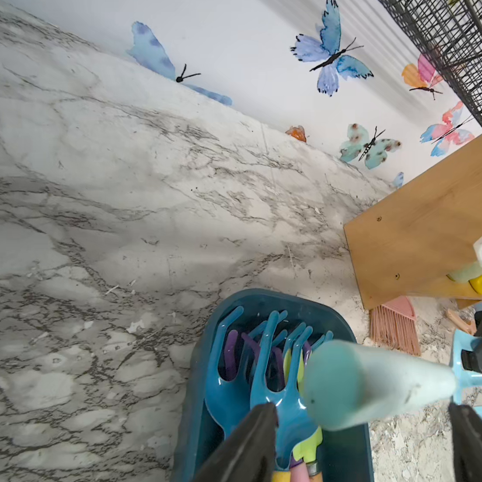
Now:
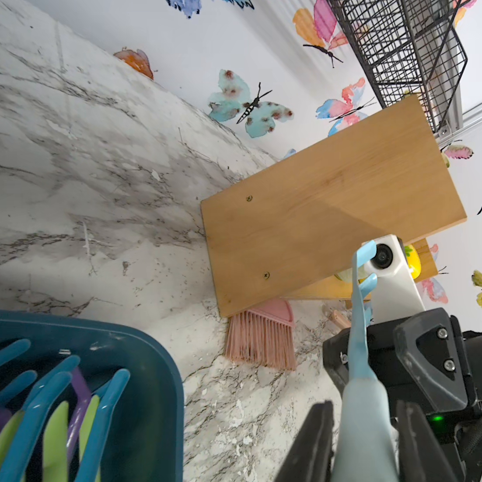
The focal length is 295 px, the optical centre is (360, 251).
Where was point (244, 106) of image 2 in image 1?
[364, 146]
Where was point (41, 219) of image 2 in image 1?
[271, 245]
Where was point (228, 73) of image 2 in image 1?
[354, 125]
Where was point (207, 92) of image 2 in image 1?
[339, 142]
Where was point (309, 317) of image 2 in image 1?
[426, 314]
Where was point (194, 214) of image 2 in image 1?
[341, 235]
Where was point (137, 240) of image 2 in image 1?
[313, 255]
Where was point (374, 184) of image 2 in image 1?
[481, 195]
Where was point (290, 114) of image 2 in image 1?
[398, 144]
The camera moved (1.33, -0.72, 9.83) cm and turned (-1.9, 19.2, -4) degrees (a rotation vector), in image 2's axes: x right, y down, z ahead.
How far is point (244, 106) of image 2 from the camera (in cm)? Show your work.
Same point in image 1: (364, 146)
Lens distortion: small, but non-square pixels can throw off triangulation
Depth: about 50.6 cm
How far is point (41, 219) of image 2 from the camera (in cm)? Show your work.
Same point in image 1: (271, 245)
Lens distortion: small
Corrected for the turn = (271, 245) rotated by (1.9, -19.2, 4) degrees = (147, 222)
Disparity in x = 147 - 41 = 106 px
Pixels from centre = 147 - 360 = -213 px
Depth = (focal length * move right - pixels from centre * move ahead) / disparity = (295 * 1.33 - (-213) * 9.83) / 106 = (392.35 - (-2093.79)) / 106 = 2486.14 / 106 = 23.5 cm
